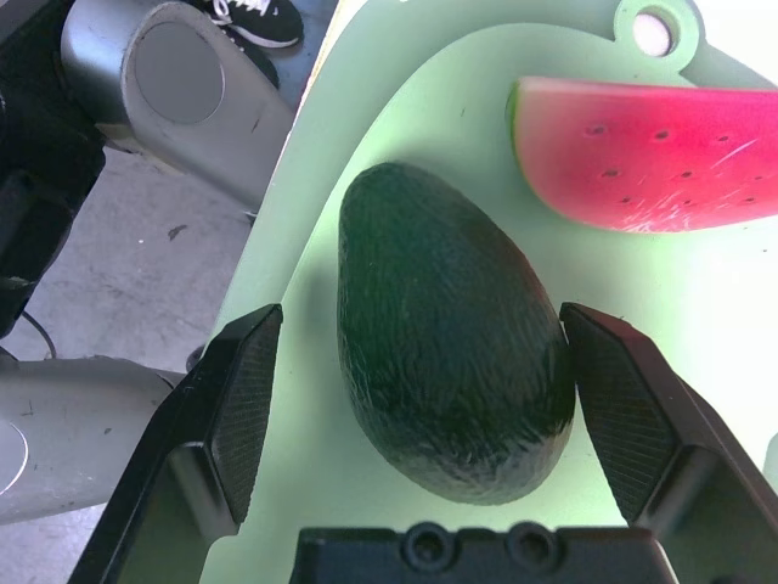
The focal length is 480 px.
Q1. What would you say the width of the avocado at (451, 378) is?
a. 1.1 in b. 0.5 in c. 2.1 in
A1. c.

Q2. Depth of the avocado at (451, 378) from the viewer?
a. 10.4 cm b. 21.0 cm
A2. a.

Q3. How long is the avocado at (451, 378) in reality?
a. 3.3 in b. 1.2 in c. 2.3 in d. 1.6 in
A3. a.

